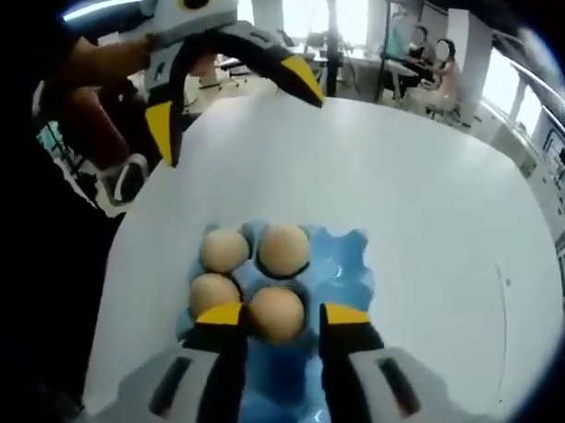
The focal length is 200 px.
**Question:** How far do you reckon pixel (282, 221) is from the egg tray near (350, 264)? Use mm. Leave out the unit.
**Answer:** 83

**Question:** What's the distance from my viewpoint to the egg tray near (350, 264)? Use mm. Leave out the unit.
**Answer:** 152

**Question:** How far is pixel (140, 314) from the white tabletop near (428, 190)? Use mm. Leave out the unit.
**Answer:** 398

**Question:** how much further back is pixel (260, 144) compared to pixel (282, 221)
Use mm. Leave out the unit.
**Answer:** 96

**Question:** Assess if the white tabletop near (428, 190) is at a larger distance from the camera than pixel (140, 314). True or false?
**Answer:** true

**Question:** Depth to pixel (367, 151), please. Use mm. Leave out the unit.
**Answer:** 280

